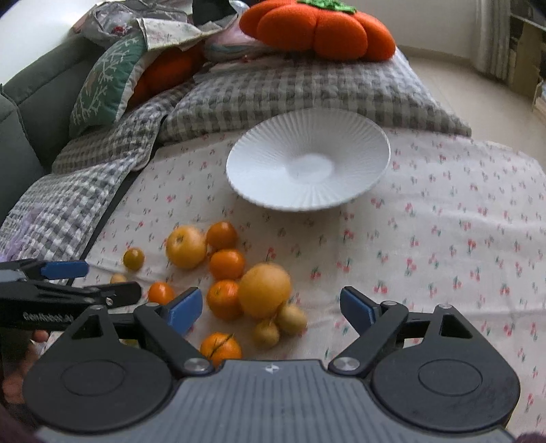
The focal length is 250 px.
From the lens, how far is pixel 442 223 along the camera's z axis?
25.1 centimetres

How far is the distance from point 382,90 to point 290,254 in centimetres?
32.3

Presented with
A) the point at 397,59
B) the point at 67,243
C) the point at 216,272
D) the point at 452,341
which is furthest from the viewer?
the point at 397,59

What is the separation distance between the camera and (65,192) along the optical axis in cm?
38.7

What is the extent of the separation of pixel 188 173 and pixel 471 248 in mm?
429

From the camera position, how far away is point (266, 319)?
0.217 meters

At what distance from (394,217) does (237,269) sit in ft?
0.614

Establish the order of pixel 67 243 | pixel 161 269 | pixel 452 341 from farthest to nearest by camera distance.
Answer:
pixel 67 243
pixel 161 269
pixel 452 341

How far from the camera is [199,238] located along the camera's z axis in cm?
28.0

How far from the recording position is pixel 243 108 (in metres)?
0.423

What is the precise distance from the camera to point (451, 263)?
0.221 metres

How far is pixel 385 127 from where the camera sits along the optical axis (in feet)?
1.202

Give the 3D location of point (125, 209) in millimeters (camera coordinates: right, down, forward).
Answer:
(-260, -40, 399)

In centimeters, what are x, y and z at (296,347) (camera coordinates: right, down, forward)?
(2.3, 10.5, 21.2)

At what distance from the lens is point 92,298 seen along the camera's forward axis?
131mm

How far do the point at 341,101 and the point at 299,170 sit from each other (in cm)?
16.0

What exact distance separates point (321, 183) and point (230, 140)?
20.5 centimetres

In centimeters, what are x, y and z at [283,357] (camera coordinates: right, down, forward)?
(1.1, 11.4, 20.9)

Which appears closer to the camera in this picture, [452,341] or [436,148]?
[452,341]

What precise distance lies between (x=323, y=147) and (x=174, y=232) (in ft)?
0.773

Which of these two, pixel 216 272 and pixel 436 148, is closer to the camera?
pixel 216 272

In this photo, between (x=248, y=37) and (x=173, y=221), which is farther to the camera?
(x=248, y=37)

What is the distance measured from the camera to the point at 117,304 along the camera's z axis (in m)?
0.159
